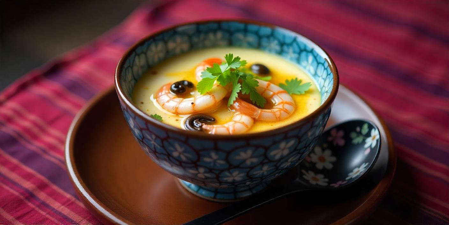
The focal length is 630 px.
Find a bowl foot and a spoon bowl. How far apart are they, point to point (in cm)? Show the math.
Bowl foot: at (222, 191), depth ≈ 34.9 cm
Spoon bowl: at (341, 155), depth ≈ 37.1 cm
Difference in the image plane ≈ 7.3 cm
Depth difference = 37.1 - 34.9 = 2.2 cm
Straight-line distance = √(difference in the image plane² + depth difference²) = √(7.3² + 2.2²) = 7.6 cm
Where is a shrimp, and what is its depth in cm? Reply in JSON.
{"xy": [195, 101], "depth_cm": 33.9}
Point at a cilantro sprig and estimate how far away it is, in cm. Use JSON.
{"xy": [231, 77], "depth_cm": 34.6}
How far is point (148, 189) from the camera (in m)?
0.357
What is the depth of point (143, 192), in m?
0.354
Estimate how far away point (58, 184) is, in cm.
37.0
